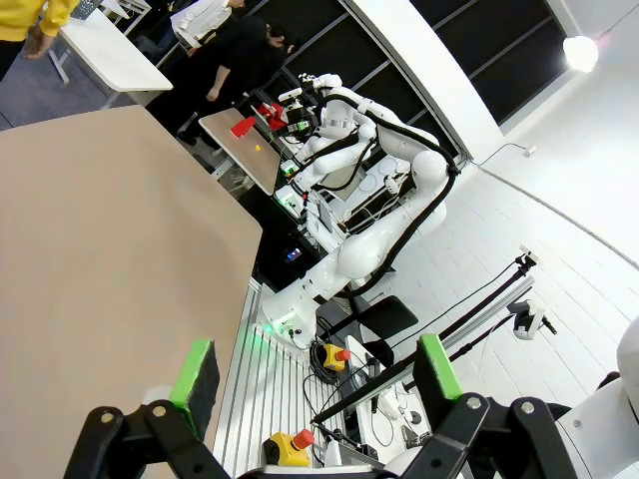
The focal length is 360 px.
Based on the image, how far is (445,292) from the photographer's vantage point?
311.0 centimetres

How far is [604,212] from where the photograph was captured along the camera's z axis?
223.8 centimetres

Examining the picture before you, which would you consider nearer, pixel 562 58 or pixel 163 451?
pixel 163 451

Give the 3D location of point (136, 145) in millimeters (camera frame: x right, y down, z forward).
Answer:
(-466, -258, 827)

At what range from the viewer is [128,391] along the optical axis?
393mm

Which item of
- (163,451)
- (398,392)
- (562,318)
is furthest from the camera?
(562,318)

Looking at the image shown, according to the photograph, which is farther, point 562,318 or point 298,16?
point 298,16

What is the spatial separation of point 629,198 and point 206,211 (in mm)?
2994

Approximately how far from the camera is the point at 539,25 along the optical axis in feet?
10.713

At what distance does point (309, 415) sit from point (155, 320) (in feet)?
1.896

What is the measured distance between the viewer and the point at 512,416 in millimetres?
85

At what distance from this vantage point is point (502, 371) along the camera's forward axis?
84.72 inches

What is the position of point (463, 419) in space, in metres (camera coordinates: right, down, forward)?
(0.039, 0.047, 0.085)

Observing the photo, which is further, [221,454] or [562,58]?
[562,58]

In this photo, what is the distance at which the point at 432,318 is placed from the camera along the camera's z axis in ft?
9.907

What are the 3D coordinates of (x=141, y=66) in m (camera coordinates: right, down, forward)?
(-0.725, -0.736, 1.241)

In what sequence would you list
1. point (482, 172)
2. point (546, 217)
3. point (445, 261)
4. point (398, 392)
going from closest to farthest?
point (398, 392), point (546, 217), point (445, 261), point (482, 172)

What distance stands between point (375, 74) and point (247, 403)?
396.2cm

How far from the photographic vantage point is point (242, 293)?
812mm

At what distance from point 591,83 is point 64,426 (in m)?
5.050

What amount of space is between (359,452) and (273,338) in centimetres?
41.6

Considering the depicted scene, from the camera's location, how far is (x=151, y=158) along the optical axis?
0.857 m

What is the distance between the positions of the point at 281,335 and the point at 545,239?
2537 mm
